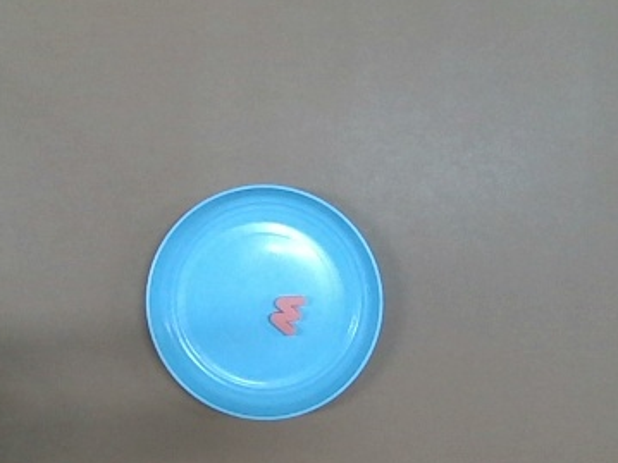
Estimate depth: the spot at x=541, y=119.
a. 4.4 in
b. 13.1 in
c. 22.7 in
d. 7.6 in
c

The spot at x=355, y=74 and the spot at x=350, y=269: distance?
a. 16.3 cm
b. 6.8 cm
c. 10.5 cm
a

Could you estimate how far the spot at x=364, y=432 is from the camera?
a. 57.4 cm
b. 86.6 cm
a

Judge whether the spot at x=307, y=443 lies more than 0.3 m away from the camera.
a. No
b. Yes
b

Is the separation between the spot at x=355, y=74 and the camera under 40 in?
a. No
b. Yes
b

